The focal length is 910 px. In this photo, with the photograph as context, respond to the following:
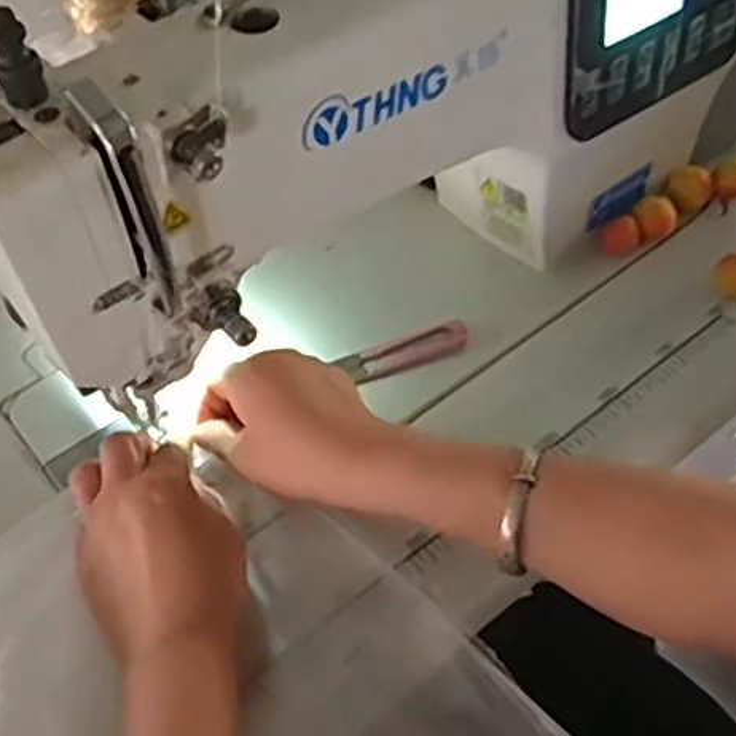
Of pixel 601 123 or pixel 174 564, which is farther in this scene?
pixel 601 123

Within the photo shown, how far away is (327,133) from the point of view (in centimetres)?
41.9

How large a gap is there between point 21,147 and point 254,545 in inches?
9.23

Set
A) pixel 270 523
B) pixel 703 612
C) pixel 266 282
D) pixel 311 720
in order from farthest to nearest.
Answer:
1. pixel 266 282
2. pixel 270 523
3. pixel 311 720
4. pixel 703 612

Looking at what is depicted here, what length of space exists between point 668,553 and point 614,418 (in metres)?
0.153

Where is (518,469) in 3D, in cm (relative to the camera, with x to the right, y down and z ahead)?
(6.9, 4.6, 42.0)

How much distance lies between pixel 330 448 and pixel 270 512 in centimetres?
6.9

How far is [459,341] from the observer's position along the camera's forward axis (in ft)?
1.844

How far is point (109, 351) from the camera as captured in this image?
1.384ft

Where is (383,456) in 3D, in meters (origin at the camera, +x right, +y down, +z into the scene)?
(0.007, 0.043, 0.441)

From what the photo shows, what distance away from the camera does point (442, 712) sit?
1.441 feet

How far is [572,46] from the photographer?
0.476 meters

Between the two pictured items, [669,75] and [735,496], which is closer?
[735,496]

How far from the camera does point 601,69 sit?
1.621 ft

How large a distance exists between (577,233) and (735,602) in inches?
11.34

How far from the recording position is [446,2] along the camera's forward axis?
17.30 inches

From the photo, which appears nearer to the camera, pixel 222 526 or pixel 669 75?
pixel 222 526

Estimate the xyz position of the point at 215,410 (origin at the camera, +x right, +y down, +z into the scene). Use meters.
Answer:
(-0.087, 0.024, 0.516)

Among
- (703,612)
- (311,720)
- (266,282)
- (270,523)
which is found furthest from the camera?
(266,282)

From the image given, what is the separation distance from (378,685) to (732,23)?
42.2 centimetres

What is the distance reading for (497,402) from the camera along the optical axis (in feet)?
2.199

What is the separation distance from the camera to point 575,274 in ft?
1.998

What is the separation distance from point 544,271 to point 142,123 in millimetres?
322
